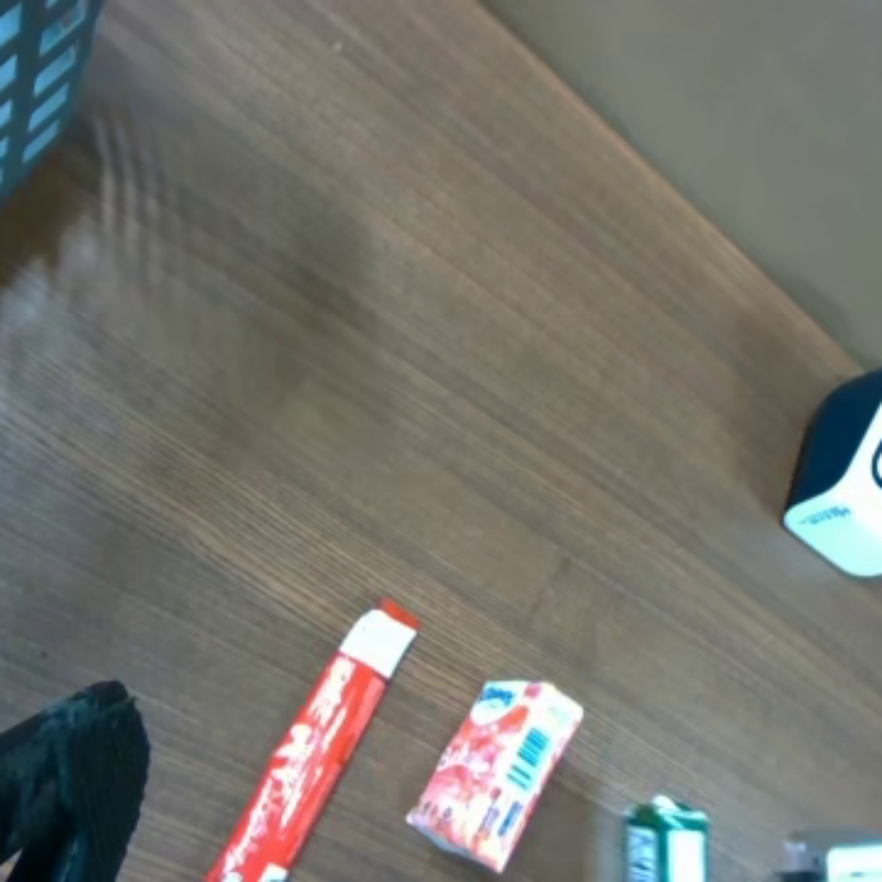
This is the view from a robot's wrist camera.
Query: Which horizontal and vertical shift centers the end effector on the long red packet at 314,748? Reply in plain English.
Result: The move is 9 cm left and 19 cm down.
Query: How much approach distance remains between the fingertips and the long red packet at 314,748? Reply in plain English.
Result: About 17 cm along the axis.
